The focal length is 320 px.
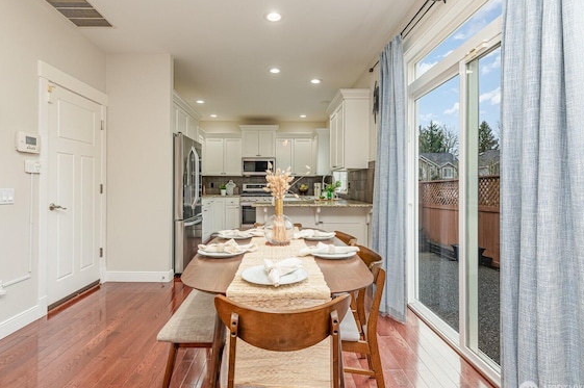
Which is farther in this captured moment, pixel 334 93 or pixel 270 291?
pixel 334 93

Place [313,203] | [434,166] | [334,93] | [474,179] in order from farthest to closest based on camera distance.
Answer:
[334,93]
[313,203]
[434,166]
[474,179]

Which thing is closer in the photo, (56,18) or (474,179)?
(474,179)

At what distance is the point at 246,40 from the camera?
3334 millimetres

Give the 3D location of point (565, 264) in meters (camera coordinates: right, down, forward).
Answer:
(1.00, 0.26, 1.23)

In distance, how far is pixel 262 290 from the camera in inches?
48.4

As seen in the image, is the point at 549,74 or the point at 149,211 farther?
the point at 149,211

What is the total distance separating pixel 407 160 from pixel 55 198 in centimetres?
331

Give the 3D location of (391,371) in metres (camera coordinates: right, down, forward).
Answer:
(0.60, 1.08, 2.01)

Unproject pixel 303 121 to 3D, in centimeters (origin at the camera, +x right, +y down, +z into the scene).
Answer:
(26, -173, 758)

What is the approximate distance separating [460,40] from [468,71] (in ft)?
0.89

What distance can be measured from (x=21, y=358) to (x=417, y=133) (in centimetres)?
350

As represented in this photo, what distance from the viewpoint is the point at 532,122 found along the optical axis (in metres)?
1.30

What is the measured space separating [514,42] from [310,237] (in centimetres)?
148

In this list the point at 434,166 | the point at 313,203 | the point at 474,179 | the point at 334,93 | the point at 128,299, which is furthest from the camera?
the point at 334,93

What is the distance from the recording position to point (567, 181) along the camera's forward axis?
1218 mm

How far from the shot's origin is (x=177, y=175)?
3910mm

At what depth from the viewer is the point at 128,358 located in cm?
211

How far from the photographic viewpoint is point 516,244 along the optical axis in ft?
4.75

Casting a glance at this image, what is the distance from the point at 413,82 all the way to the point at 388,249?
1526mm

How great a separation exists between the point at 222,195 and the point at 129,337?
4.55 meters

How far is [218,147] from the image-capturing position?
7020mm

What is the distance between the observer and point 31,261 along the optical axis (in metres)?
2.63
